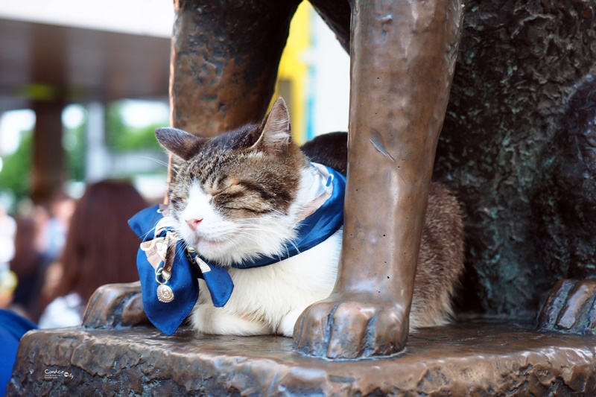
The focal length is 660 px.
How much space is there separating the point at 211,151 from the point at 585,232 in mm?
755

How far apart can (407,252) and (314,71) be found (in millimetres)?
3703

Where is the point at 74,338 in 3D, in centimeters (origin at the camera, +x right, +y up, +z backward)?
(-39, -25, -116)

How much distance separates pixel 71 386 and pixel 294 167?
54cm

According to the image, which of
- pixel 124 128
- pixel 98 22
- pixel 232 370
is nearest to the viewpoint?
pixel 232 370

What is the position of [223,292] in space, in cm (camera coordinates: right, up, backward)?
(-12, -16, -110)

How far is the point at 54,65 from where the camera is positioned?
7.36 m

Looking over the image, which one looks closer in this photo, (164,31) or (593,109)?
(593,109)

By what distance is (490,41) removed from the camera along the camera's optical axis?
1312 mm

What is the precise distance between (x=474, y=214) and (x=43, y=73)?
24.4ft

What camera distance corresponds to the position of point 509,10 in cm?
128

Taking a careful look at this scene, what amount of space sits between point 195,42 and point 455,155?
2.02 feet

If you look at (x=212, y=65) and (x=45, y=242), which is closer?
(x=212, y=65)

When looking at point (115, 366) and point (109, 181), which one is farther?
point (109, 181)

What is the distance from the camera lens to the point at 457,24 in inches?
41.1

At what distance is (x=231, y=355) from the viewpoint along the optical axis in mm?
937

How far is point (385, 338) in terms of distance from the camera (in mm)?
919

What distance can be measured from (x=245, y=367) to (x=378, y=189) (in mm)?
327

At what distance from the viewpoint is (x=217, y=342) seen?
3.50 ft

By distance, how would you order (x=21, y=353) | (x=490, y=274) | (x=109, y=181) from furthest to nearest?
(x=109, y=181)
(x=490, y=274)
(x=21, y=353)

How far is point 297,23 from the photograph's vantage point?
15.3 feet

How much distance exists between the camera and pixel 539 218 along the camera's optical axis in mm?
1421

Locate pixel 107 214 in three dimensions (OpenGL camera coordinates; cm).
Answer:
(-68, -6, -237)
